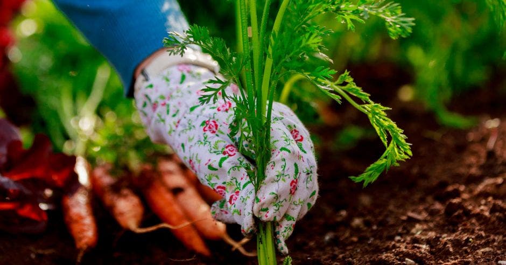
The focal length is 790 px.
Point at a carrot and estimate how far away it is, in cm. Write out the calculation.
Position in the image: (79, 211)
Endpoints: (77, 158), (79, 261)
Apparent size = √((79 - 77)² + (261 - 158)²) = 103 px
True size ≈ 10.4 cm
Depth = focal length × true size / apparent size = 790 × 10.4 / 103 = 79.8 cm
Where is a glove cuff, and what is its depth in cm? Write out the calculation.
Position in the image: (174, 61)
Endpoints: (140, 72), (211, 57)
Apparent size = √((211 - 140)² + (72 - 57)²) = 73 px
True size ≈ 6.6 cm
Depth = focal length × true size / apparent size = 790 × 6.6 / 73 = 71.4 cm
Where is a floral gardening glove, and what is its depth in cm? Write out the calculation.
Position in the image: (222, 153)
Endpoints: (138, 82), (306, 211)
Apparent size = √((306 - 138)² + (211 - 82)²) = 212 px
True size ≈ 16.6 cm
Depth = focal length × true size / apparent size = 790 × 16.6 / 212 = 61.9 cm
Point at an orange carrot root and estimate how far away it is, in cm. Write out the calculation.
Position in the image: (196, 205)
Endpoints: (159, 161), (247, 256)
Apparent size = √((247 - 159)² + (256 - 161)²) = 129 px
True size ≈ 13.3 cm
Depth = focal length × true size / apparent size = 790 × 13.3 / 129 = 81.4 cm
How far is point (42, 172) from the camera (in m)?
0.76
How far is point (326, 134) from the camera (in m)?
1.02
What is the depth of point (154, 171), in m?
0.85
